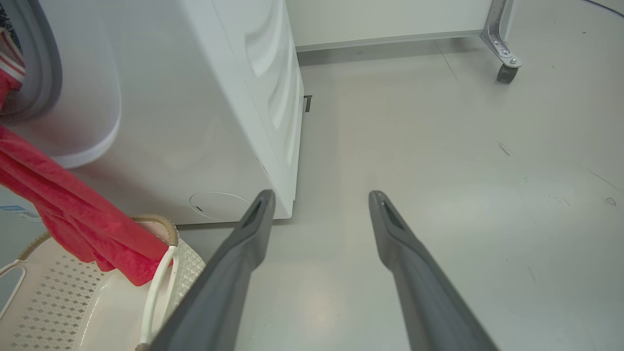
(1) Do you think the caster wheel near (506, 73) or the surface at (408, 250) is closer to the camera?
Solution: surface at (408, 250)
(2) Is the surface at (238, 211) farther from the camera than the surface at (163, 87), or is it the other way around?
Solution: surface at (238, 211)
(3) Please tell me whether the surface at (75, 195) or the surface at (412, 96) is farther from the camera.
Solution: surface at (412, 96)
